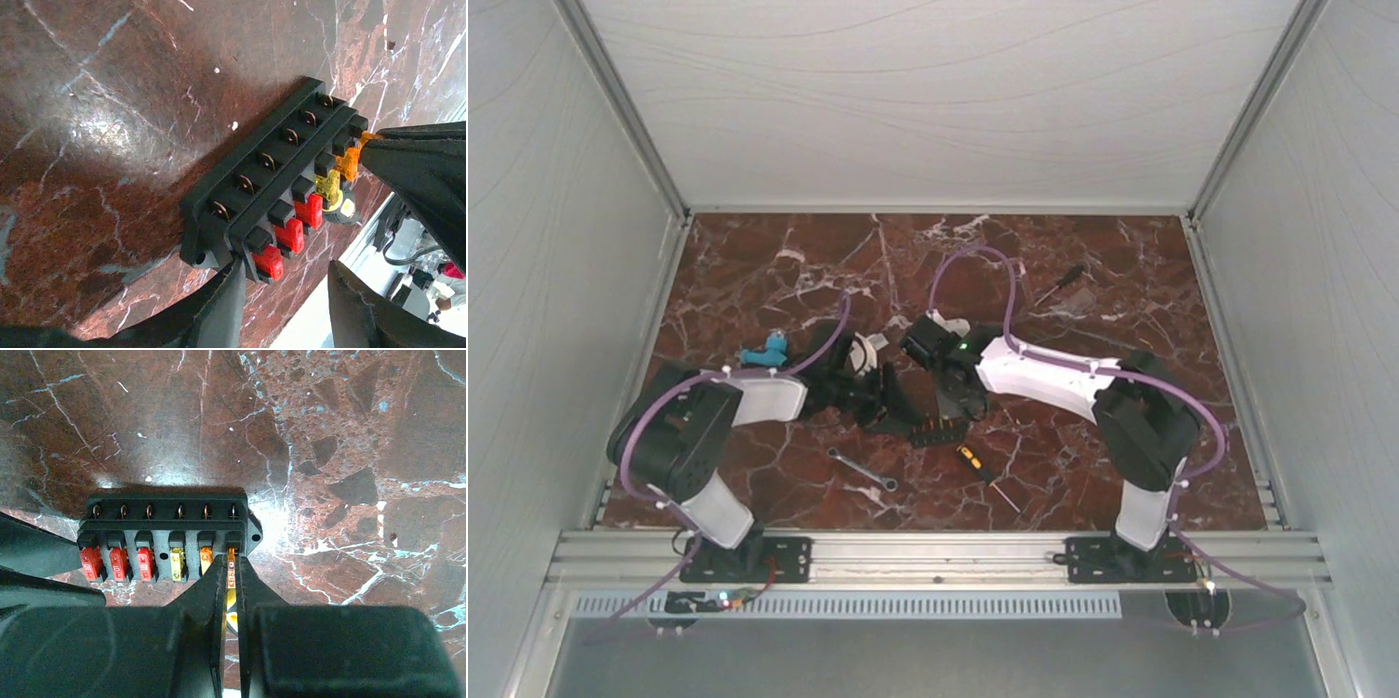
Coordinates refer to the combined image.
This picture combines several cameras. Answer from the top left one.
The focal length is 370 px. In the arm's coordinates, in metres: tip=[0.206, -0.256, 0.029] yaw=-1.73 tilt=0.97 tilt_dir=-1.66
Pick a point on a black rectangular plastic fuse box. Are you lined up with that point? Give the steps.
Black rectangular plastic fuse box: pixel (268, 153)
Spot straight below the gripper: (272, 262)
Offset right in the picture ≈ 0.027 m
Offset up in the picture ≈ 0.030 m
Picture right, in the arm's axes = (cos(yaw), sin(yaw)) = (cos(-1.73), sin(-1.73)) = (-0.159, -0.987)
Picture up, in the arm's axes = (-sin(yaw), cos(yaw)) = (0.987, -0.159)
Move = offset right * picture right + offset up * picture up = 0.027 * (-0.159, -0.987) + 0.030 * (0.987, -0.159) = (0.025, -0.031) m
Target = tip + move = (0.206, -0.256) + (0.025, -0.031) = (0.231, -0.287) m
Length of the move = sqrt(0.025^2 + (-0.031)^2) = 0.040 m
Lined up (within 0.02 m)? 0.040 >= 0.02, so no
